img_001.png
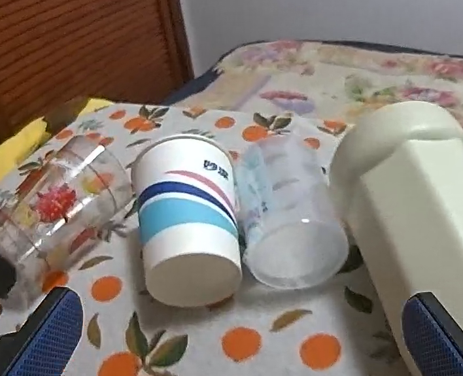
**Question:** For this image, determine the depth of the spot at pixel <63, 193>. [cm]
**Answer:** about 24.3 cm

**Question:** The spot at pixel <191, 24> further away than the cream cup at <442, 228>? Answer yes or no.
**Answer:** yes

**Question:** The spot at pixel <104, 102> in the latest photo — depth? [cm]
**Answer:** about 67.5 cm

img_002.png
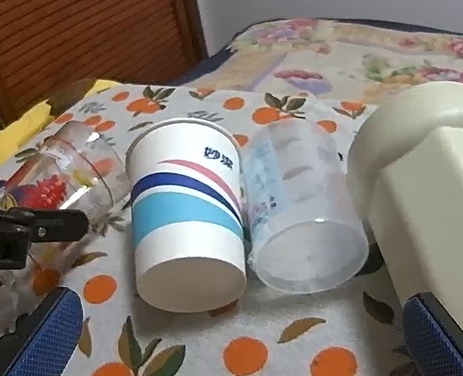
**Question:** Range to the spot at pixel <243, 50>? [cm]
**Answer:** about 113.0 cm

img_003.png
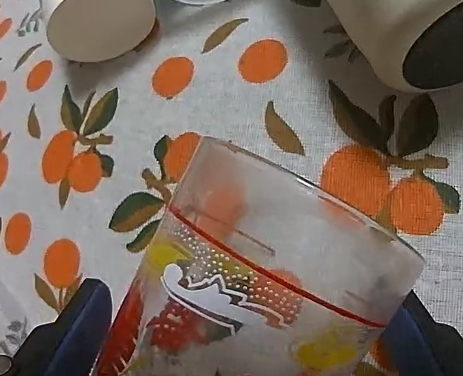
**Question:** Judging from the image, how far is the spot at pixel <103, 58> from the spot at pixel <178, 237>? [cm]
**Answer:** about 13.5 cm

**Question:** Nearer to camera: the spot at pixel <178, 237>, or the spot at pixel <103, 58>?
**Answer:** the spot at pixel <178, 237>

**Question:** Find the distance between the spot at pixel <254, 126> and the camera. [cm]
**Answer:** about 15.0 cm

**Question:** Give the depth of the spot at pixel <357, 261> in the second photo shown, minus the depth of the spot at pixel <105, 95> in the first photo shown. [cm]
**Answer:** -83.9 cm

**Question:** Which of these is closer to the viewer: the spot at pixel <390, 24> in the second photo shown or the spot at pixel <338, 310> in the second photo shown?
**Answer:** the spot at pixel <338, 310> in the second photo shown

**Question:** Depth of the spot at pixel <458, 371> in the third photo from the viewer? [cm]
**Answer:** about 7.0 cm

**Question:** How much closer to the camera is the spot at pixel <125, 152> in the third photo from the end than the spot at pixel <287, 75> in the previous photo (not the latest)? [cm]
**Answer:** 57.3 cm

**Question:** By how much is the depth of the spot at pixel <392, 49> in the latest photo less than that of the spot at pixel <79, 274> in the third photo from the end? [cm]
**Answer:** 15.7 cm

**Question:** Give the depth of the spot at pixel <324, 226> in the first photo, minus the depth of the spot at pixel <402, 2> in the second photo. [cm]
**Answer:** -152.9 cm

